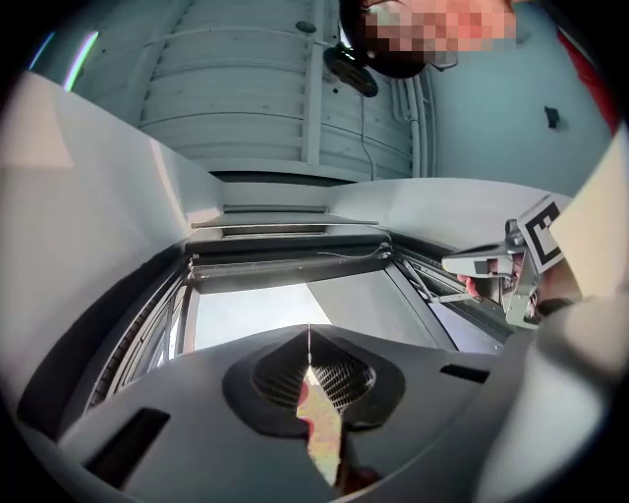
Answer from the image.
Find the distance between the spot at (377,186) and the camera.
Options: 137 cm | 286 cm | 65 cm | 597 cm
Answer:
65 cm
Is the spot at (310,163) less than 200 cm away from where the picture was taken?
Options: Yes | No
Answer:
Yes
I want to know how far the spot at (383,354) is from the camera.
Options: 6 cm | 4 cm
Answer:
6 cm
distance camera the spot at (209,166)
Options: 88 cm | 48 cm
Answer:
88 cm
Is the spot at (436,208) farther from the camera than the spot at (303,173), or is it the other way around?
Options: the spot at (303,173) | the spot at (436,208)
Answer:
the spot at (303,173)
What's the camera's distance to the spot at (230,139)?
Options: 159 cm | 102 cm
Answer:
102 cm
